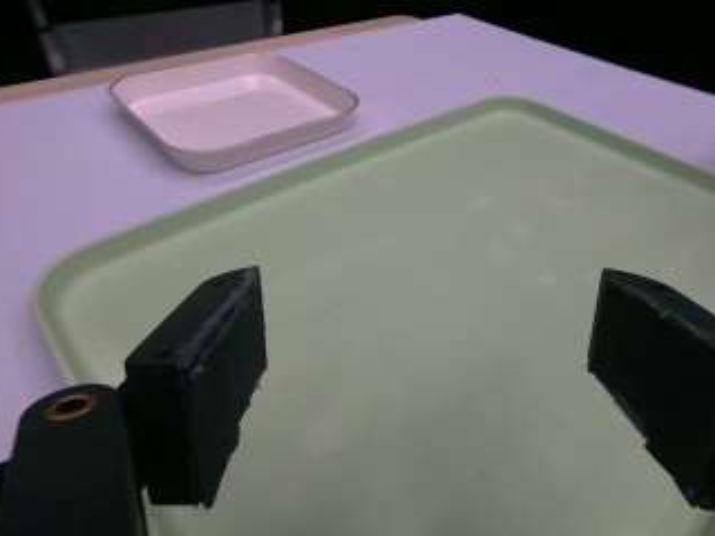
How far back from the point at [613, 394] is the point at [483, 508] along the optical axis, in inches? Round it.
Answer: 3 in more distance.
What's the distance to the point at [664, 458] from the camera position, in inches? Round it.
Answer: Close to 3 in.
how far is it the point at [32, 371] to the point at [664, 458]
Measure in inches. Round it.
Answer: approx 9 in
need distance the point at [483, 508] to the point at [318, 152]
Measure in inches. Round it.
Answer: ~10 in
Is the point at [32, 371] further away from the camera than the point at [161, 414]?
Answer: Yep
If I drew a straight line from the point at [613, 394] to the point at [161, 414], how long would it be, in inches? Round it.
Answer: I'd say 3 in.
